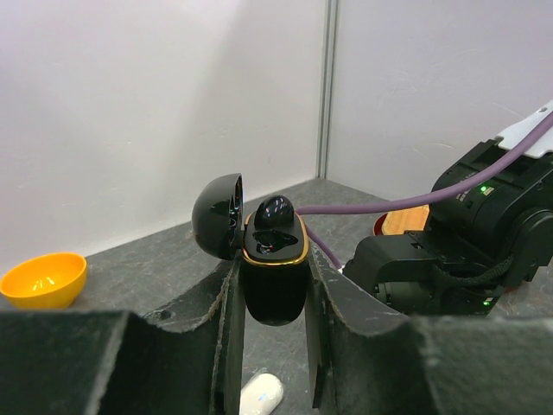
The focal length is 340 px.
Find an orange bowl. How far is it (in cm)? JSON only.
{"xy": [48, 281], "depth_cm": 53.4}
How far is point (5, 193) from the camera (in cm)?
56.4
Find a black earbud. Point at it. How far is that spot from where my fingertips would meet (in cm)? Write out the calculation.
Where the fingertips would meet: at (277, 251), depth ≈ 14.9 cm
Black earbud: at (275, 211), depth ≈ 12.9 cm
Forward = object depth - fingertip depth = 12.9 - 14.9 = -2.0 cm
Right of the fingertips ≈ -0.1 cm
Down from the fingertips ≈ -1.8 cm
Straight-line distance = sqrt(forward^2 + right^2 + down^2) = sqrt((-2.0)^2 + (-0.1)^2 + (-1.8)^2) = 2.7 cm
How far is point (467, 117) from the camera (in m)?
0.756
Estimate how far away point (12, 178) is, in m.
0.564
